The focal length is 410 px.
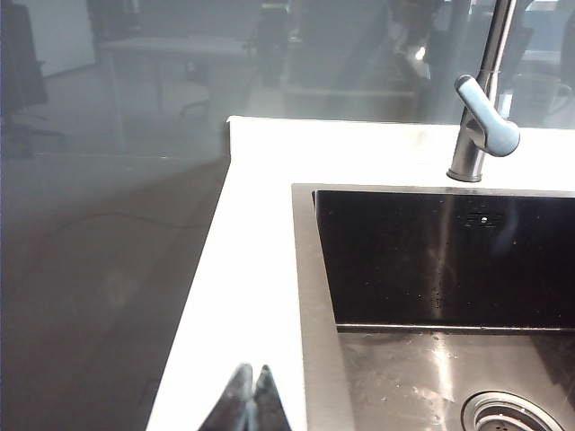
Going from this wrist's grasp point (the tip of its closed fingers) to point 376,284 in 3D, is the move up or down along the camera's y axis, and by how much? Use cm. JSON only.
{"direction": "down", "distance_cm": 5.3}

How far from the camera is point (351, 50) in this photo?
0.575 meters

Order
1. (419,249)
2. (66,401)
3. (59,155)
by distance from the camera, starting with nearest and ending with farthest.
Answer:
(419,249), (59,155), (66,401)

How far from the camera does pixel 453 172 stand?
57.4cm

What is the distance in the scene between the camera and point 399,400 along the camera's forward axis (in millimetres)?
470

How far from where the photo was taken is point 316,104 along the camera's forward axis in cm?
60.5

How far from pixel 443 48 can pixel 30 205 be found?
66.5 centimetres

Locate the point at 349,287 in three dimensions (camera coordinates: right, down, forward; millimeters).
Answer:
(73, 96, 550)

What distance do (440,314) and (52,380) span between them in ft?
2.410

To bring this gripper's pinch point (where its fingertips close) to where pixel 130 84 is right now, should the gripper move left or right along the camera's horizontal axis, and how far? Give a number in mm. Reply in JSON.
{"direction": "left", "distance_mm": 221}

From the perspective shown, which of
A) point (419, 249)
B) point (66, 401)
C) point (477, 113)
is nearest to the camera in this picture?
point (477, 113)

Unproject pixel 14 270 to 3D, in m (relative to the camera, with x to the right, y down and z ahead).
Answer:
(-0.471, 0.091, 0.688)

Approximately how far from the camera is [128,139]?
60.7 centimetres

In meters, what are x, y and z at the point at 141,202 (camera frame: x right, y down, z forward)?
(-0.244, -0.022, 0.650)

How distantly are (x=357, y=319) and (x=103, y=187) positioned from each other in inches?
17.06

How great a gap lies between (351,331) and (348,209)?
0.594 ft

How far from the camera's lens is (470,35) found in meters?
0.575

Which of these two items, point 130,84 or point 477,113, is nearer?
point 477,113

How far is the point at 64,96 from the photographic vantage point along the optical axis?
1.891ft

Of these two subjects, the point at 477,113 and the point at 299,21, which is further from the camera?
the point at 299,21

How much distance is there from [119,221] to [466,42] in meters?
0.590

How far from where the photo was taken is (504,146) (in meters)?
0.487

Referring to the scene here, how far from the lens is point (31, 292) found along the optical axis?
2.321ft

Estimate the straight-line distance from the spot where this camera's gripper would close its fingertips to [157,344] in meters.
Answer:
0.751

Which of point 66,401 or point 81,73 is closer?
point 81,73

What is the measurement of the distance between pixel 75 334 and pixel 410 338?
0.594 m

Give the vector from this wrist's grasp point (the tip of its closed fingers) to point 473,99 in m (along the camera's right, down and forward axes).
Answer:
(0.211, -0.171, 0.368)
